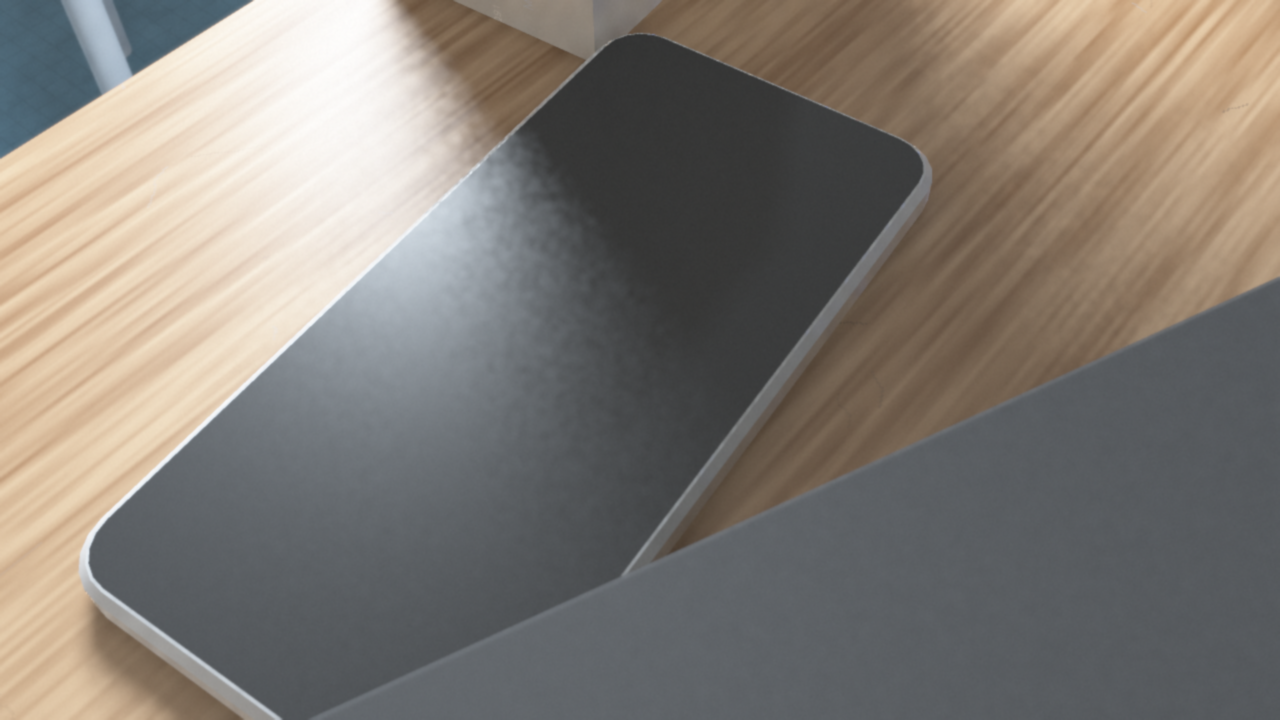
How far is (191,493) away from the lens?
206mm

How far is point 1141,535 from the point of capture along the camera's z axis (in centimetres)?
12.7

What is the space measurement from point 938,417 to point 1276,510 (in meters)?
0.097

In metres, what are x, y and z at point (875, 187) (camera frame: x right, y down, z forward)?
(0.045, -0.033, 0.247)

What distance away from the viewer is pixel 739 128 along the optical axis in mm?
257

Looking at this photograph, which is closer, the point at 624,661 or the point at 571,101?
the point at 624,661

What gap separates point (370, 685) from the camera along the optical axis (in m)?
0.187

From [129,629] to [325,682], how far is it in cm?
3.3

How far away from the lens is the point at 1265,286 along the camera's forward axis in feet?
0.480

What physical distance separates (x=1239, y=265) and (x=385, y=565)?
167mm

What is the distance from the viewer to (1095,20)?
0.950 feet

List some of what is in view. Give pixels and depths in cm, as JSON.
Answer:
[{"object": "phone", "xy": [511, 386], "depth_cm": 21.9}]

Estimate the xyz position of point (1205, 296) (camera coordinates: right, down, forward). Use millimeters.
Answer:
(105, -12, 241)

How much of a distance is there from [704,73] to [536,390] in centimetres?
8.6

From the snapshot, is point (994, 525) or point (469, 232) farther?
point (469, 232)

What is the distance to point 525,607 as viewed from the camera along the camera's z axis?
0.637ft

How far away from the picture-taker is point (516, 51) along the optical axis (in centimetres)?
28.4

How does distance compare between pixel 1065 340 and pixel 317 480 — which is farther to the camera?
pixel 1065 340
